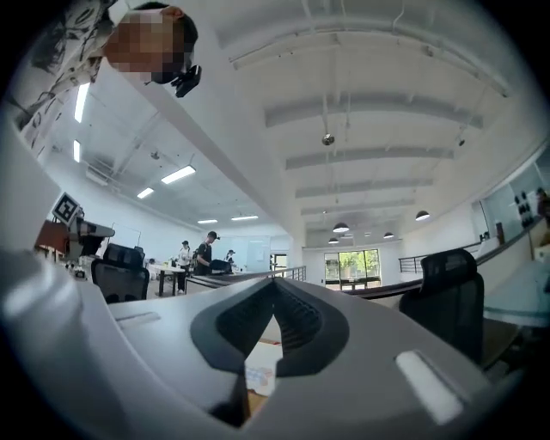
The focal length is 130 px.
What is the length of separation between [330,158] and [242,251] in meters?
5.00

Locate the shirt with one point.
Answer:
(260,365)

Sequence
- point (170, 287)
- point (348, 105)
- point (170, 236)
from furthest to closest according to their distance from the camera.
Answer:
1. point (170, 236)
2. point (170, 287)
3. point (348, 105)

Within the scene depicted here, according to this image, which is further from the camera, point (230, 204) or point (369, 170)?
point (230, 204)

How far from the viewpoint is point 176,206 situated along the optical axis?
5.22 metres

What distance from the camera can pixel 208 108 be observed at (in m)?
0.95

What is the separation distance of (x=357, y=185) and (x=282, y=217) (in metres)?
3.07

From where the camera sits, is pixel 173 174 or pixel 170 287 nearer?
pixel 173 174

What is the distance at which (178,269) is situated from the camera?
2.96 meters

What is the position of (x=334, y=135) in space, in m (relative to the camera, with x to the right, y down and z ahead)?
(1.307, -1.742, 2.447)

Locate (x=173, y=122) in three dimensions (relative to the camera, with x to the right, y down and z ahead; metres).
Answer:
(-0.854, -0.776, 0.785)

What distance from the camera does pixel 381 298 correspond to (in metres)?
0.45

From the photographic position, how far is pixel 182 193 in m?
4.84

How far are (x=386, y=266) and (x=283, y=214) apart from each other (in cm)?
593.0

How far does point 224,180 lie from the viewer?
163.50 inches

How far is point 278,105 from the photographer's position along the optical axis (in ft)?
6.38

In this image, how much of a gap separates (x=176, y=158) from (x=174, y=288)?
368.6 centimetres

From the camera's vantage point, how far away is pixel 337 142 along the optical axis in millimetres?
2645
